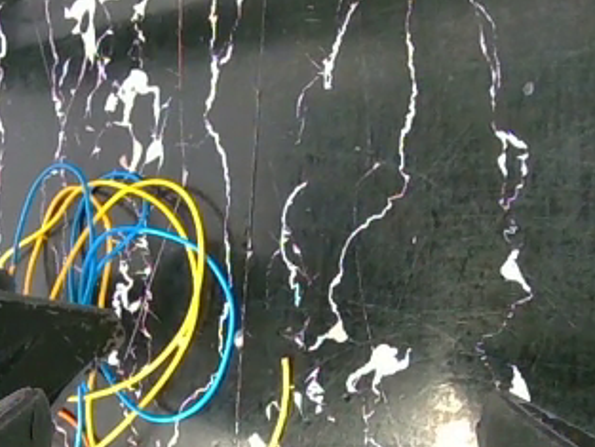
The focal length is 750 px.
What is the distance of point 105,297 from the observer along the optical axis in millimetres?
293

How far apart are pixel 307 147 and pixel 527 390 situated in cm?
10.4

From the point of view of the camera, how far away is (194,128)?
0.907ft

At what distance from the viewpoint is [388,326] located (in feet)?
0.727

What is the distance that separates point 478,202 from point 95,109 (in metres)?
0.170

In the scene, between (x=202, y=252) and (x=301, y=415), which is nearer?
(x=301, y=415)

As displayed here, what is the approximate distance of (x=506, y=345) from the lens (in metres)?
0.201

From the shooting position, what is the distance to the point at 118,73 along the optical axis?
304mm

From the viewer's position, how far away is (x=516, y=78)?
0.210 metres

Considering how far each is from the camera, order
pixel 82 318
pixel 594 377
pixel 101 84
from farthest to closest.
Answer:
pixel 101 84 > pixel 82 318 > pixel 594 377

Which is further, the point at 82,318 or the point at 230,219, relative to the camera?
the point at 230,219

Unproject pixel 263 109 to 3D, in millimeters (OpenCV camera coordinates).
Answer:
(-12, -38, 259)

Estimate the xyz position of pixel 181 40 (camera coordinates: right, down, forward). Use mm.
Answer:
(-44, -67, 286)

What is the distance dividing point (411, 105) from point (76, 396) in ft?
0.560

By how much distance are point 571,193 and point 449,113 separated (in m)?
0.043

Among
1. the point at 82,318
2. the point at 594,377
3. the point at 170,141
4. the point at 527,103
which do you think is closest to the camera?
the point at 594,377

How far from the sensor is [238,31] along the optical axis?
0.888ft

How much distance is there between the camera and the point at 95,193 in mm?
304

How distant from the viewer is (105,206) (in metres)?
0.285

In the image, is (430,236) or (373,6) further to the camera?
(373,6)

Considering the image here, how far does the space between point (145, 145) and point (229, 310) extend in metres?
0.077

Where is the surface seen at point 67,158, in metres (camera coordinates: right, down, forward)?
(-0.098, -0.027, 0.317)
